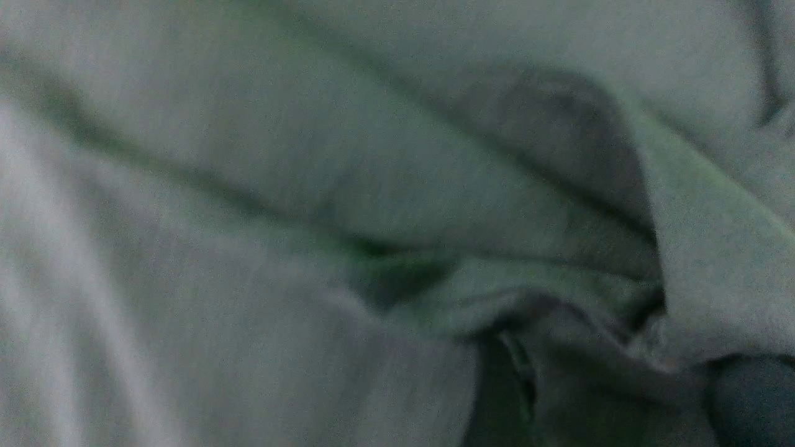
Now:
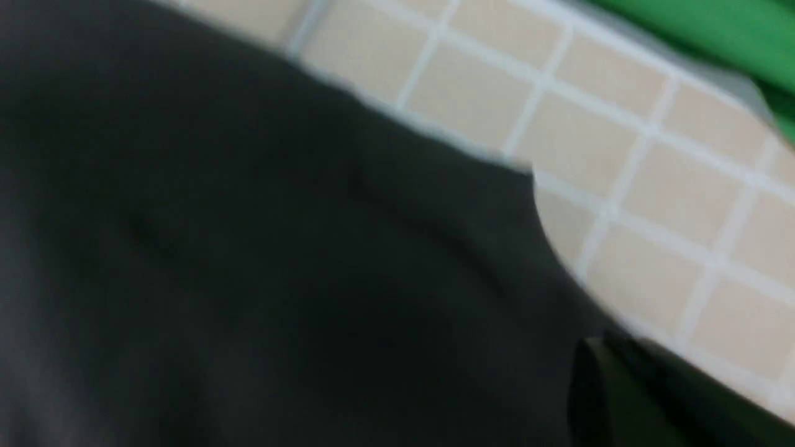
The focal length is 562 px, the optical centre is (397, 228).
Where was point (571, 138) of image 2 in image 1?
out of view
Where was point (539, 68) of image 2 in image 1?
out of view
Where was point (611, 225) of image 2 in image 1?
out of view
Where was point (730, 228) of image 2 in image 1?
out of view
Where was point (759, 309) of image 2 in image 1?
out of view
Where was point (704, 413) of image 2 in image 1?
on the gripper
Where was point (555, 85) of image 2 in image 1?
out of view
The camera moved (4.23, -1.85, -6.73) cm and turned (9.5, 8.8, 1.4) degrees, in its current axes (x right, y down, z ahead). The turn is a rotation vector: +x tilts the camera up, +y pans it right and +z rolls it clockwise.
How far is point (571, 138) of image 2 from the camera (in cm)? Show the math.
Same point in image 1: out of view, so can't triangulate
Depth ≈ 22.3 cm
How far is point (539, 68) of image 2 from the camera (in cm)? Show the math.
Same point in image 1: out of view, so can't triangulate
Depth ≈ 22.4 cm
